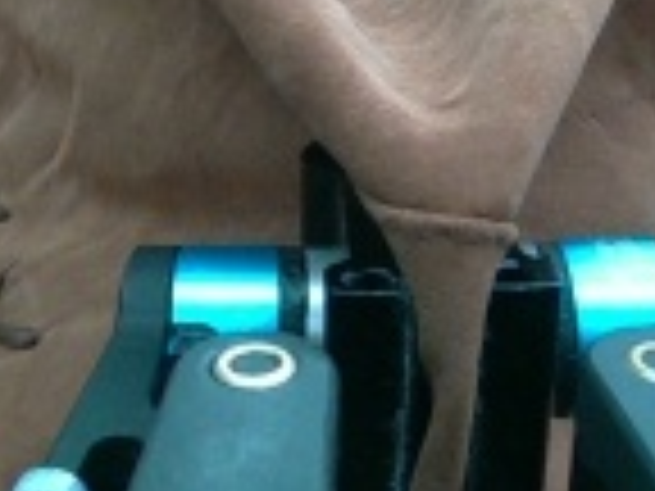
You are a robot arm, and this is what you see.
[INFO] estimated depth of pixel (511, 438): 9.2 cm.
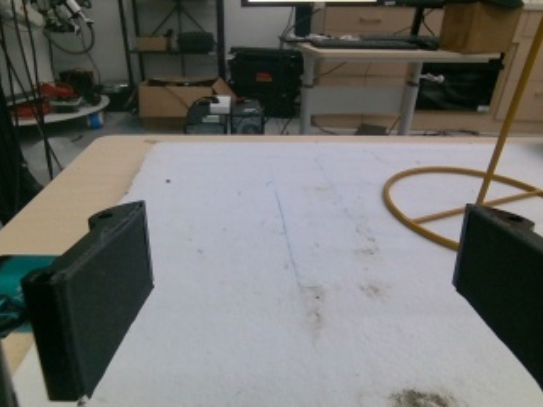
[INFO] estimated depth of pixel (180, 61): 311.0 cm.
